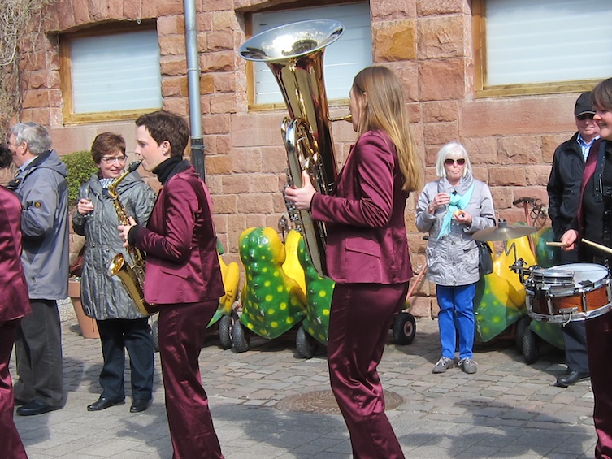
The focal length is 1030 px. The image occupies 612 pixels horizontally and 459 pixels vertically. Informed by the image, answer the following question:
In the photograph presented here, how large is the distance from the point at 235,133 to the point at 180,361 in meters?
5.91

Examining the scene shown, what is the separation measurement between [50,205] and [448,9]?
14.4 ft

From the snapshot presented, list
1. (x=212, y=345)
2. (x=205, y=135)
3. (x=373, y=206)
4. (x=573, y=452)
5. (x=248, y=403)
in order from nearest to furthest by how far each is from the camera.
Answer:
1. (x=373, y=206)
2. (x=573, y=452)
3. (x=248, y=403)
4. (x=212, y=345)
5. (x=205, y=135)

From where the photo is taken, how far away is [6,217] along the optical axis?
528cm

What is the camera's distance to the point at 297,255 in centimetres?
874

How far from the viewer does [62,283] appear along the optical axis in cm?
694

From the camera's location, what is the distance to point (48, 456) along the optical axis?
5.76m

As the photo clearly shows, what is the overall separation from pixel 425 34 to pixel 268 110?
1.92m

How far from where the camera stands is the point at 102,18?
37.1 ft

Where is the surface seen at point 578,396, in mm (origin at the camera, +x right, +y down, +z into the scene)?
(1742, 1066, 6590)

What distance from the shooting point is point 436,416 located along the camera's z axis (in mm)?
6291

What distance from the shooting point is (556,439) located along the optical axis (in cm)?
563

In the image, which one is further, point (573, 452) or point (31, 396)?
point (31, 396)

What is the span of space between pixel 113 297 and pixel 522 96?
4.43m

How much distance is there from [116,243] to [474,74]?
168 inches

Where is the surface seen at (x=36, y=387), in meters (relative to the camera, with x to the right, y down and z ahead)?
(-1.78, 1.05, 6.83)

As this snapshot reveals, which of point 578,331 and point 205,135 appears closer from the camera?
point 578,331

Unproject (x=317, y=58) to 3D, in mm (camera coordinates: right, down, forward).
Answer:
(50, -761, 4560)

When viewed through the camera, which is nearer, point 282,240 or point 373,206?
point 373,206

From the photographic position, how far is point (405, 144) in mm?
4496

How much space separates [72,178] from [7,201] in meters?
5.89

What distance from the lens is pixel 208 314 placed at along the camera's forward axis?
5008 mm

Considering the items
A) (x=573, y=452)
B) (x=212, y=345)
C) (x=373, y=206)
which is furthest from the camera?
(x=212, y=345)
